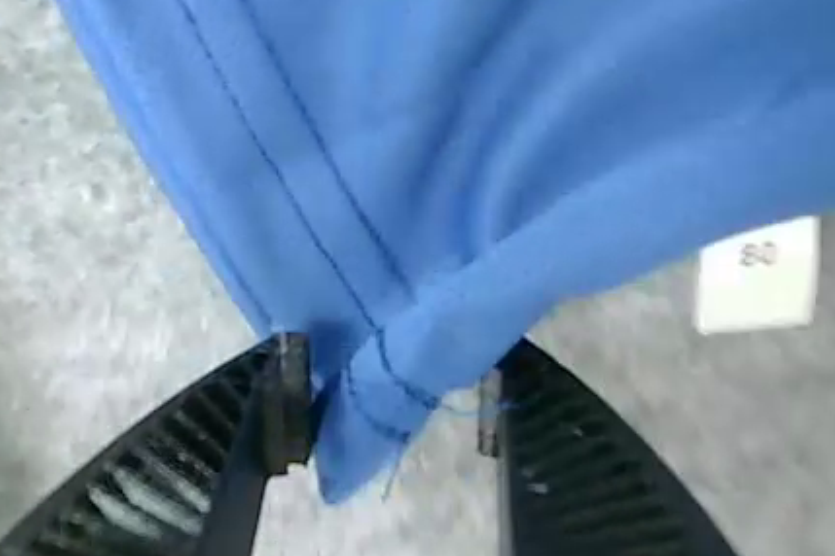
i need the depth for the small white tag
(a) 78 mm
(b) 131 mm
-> (b)
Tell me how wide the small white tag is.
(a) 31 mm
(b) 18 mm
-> (b)
